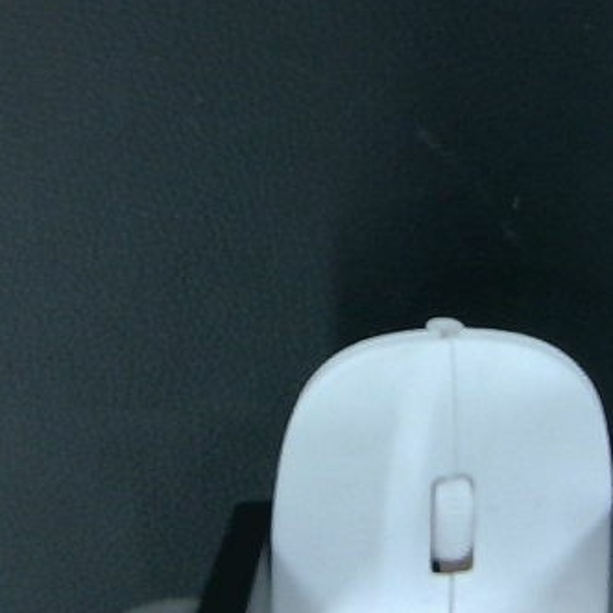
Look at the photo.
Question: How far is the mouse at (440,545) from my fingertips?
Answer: 0.025 meters away.

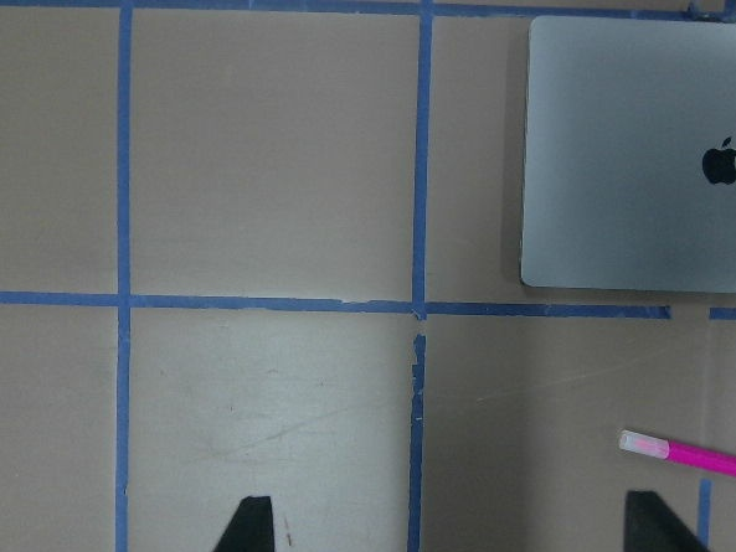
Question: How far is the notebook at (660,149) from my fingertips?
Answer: 0.398 meters away.

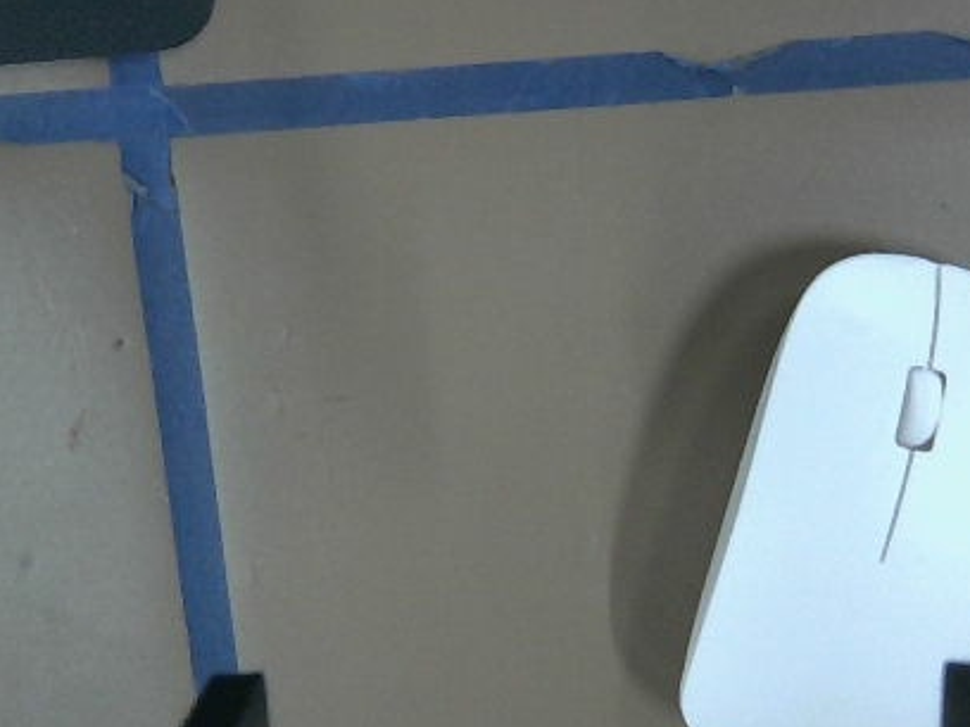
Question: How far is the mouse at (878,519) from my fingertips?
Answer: 0.077 meters away.

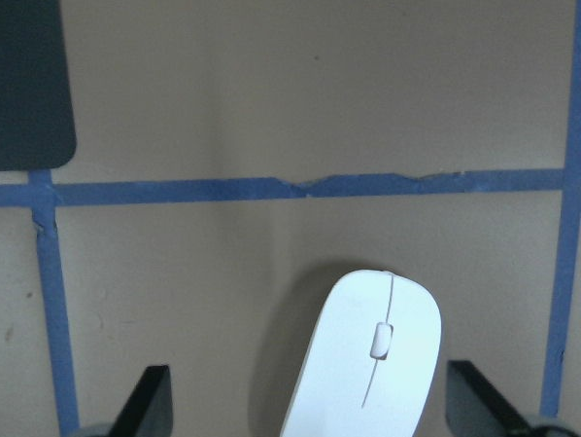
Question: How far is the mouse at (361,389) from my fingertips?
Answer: 0.048 meters away.

